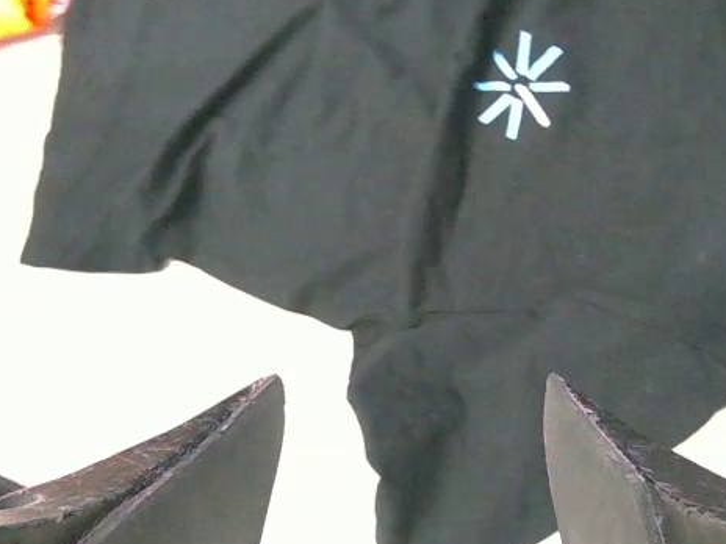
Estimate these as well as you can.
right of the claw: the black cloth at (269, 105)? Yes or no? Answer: no
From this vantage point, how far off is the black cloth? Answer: 41.0 centimeters
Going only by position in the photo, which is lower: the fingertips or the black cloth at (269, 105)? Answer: the fingertips
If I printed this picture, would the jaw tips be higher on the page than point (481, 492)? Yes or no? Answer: yes
